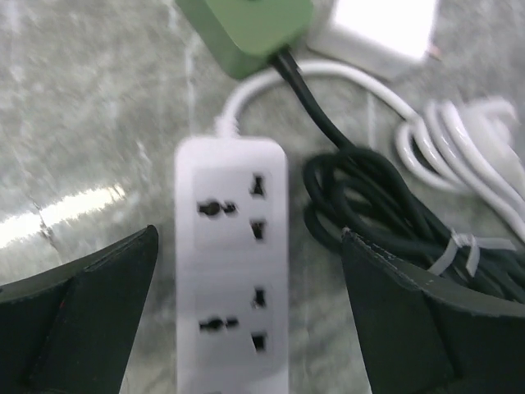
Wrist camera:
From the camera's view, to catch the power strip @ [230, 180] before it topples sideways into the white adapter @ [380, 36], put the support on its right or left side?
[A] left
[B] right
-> B
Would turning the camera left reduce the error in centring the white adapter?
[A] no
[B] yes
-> A
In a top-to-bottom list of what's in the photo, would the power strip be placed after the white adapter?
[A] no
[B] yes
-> B
